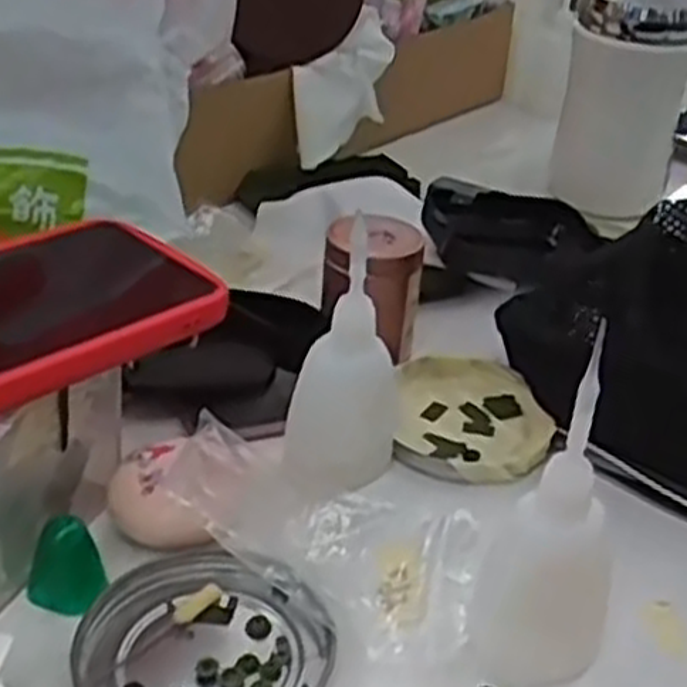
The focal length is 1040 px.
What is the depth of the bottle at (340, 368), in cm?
39.6
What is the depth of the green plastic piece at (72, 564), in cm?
34.2
